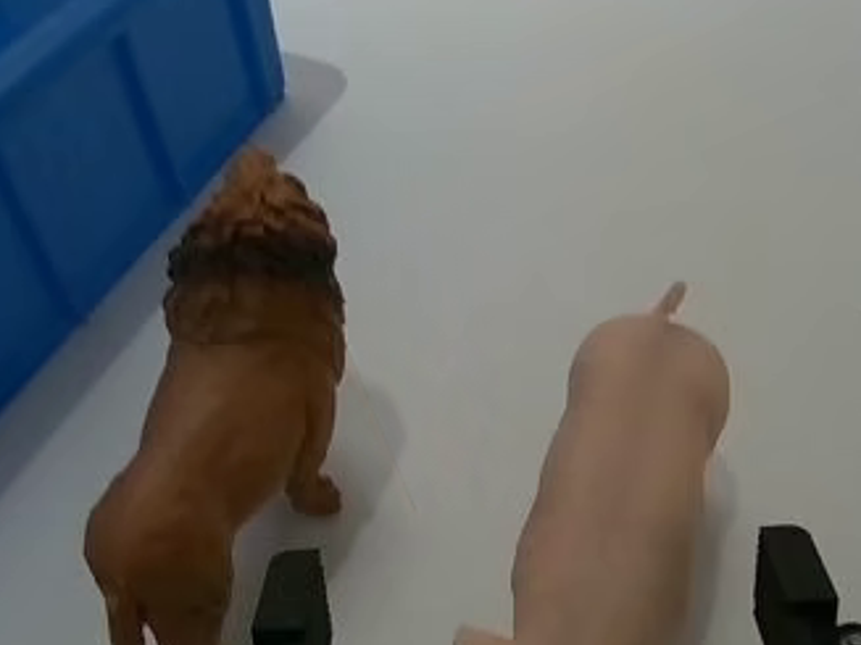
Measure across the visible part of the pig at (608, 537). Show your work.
Real span ~ 3.0 cm
Endpoints: (528, 517), (699, 560)
Span in pixels = sqrt((699 - 528)**2 + (560 - 517)**2) = 176 px
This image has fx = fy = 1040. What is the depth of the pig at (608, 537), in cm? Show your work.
Distance = focal length * real span / span in pixels = 1040 * 3.0 / 176 = 17.7 cm
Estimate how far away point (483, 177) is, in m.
0.295
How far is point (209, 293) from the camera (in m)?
0.180
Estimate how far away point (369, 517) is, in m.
0.219
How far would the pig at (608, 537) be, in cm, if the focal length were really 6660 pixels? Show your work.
Distance = focal length * real span / span in pixels = 6660 * 3.0 / 176 = 113.5 cm
